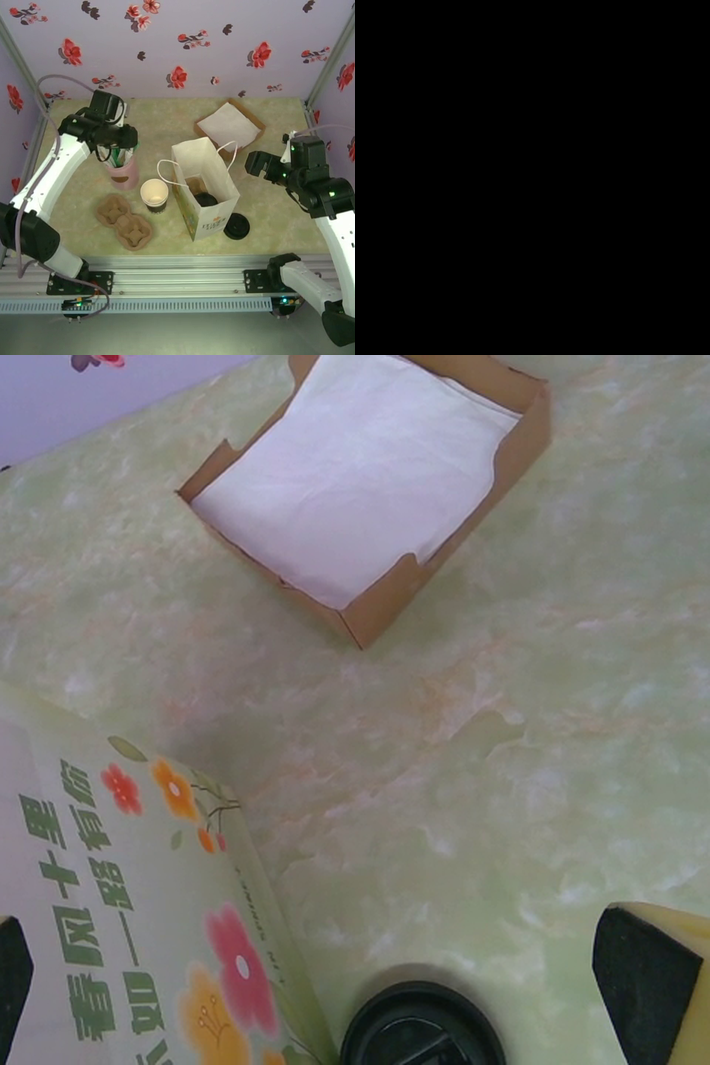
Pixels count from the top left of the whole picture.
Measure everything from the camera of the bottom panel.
[request] Hand frame: the black lid at column 422, row 1033's up/down offset from the tool axis?
[reply] Down: 214mm
[request] how far left or right do the fingers have to go to be in line with the black lid at column 422, row 1033
[reply] Right: 64mm
[request] What forward distance along the tool axis separates the fingertips from the black lid at column 422, row 1033?
[reply] 137mm
